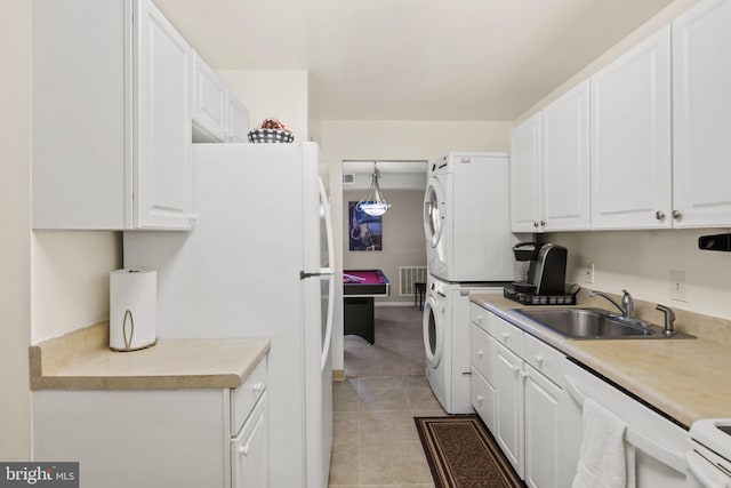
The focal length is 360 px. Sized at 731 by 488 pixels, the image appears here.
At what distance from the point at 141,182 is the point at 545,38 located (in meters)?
2.34

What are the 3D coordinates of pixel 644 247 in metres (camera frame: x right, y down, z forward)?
(1.51, 0.02, 1.94)

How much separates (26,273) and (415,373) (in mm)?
3278

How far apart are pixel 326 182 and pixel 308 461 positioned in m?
1.78

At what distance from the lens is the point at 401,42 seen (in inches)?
87.4

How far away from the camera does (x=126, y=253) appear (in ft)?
5.28

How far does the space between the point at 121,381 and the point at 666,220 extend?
2.07m

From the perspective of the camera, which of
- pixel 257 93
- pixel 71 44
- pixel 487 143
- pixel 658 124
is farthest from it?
pixel 487 143

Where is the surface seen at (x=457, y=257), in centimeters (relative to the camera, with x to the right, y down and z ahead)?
(72, 11, 280)

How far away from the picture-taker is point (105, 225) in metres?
1.19

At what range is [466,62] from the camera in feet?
8.18

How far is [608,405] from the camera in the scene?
1205 mm

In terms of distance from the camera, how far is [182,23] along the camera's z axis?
6.73 feet

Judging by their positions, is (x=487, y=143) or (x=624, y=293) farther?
(x=487, y=143)

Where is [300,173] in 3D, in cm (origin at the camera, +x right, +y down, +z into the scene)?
(-29, -32, 163)

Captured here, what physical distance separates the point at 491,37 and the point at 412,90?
872mm

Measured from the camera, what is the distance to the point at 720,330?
4.87 feet

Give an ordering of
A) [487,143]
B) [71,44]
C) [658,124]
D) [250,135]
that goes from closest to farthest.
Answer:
[71,44] < [658,124] < [250,135] < [487,143]

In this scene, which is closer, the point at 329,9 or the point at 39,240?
the point at 39,240

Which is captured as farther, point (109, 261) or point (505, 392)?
point (505, 392)

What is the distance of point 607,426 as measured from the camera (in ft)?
3.80

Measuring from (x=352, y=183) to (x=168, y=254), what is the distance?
527cm

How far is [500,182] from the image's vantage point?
2832 mm
